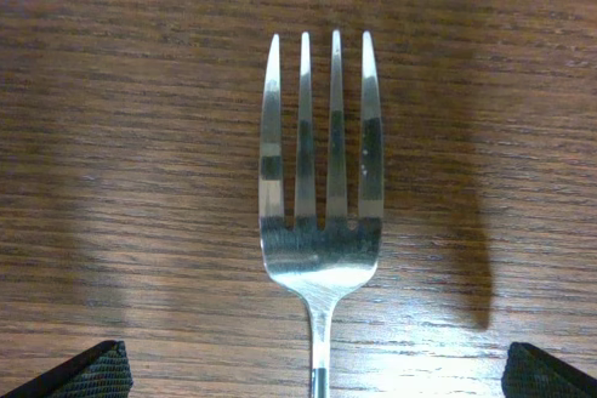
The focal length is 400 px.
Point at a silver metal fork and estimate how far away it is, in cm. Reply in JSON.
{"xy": [318, 231], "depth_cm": 9.5}
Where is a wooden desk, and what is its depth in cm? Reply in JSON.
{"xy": [72, 182], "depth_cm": 9.5}
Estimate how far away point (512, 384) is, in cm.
9.1
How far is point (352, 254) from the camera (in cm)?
9.6
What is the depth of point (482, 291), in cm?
10.3
